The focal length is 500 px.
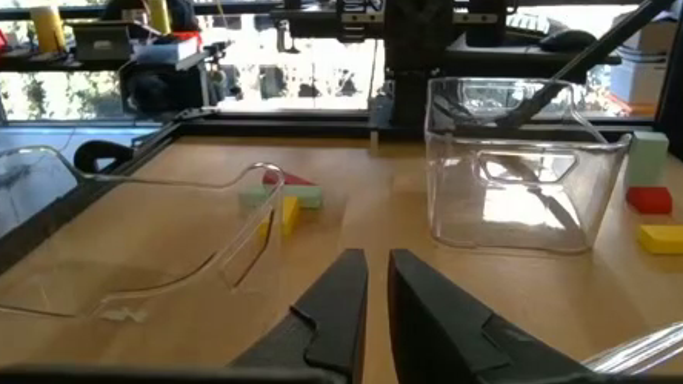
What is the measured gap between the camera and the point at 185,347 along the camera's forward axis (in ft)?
1.15

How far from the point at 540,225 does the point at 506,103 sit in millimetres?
368

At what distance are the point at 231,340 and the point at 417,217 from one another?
0.25m

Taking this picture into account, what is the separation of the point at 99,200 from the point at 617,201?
23.54 inches

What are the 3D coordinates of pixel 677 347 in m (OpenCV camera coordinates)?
(0.232, 0.108, 0.349)

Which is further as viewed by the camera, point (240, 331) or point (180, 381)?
point (240, 331)

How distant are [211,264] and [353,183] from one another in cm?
23.9

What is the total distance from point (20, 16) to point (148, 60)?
2000 millimetres

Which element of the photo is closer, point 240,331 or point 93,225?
point 240,331

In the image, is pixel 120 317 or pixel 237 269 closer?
pixel 120 317

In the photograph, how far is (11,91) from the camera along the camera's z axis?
340.6 cm

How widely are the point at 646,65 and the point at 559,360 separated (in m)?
3.37

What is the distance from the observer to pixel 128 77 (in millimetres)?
2168

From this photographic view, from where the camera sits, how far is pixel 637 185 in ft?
1.92

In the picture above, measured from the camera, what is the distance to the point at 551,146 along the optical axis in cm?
43.5

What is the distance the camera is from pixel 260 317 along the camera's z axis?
383 mm

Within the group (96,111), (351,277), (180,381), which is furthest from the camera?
(96,111)

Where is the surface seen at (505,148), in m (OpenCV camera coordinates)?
(0.145, -0.039, 0.445)

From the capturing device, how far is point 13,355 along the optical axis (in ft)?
1.12

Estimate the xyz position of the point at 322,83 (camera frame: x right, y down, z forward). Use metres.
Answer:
(-0.129, -0.711, 3.253)

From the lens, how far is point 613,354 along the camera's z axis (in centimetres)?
34.2

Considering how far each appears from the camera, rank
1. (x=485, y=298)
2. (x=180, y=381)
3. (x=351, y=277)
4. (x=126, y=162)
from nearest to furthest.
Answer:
(x=180, y=381), (x=351, y=277), (x=485, y=298), (x=126, y=162)

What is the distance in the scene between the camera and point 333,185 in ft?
2.04
